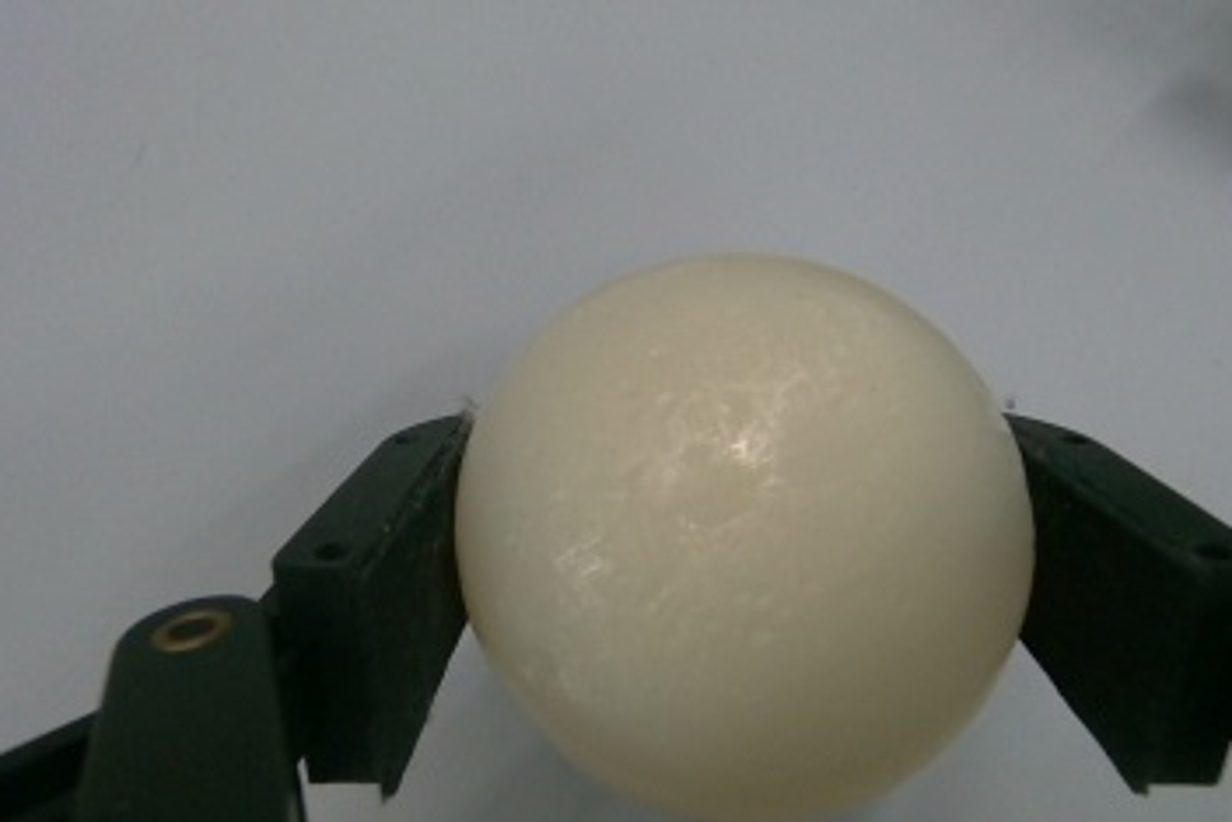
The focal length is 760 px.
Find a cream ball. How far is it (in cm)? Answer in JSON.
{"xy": [747, 529], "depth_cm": 7.1}
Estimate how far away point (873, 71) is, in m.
0.20
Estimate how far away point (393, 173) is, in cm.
18.0
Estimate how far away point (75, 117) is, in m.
0.18
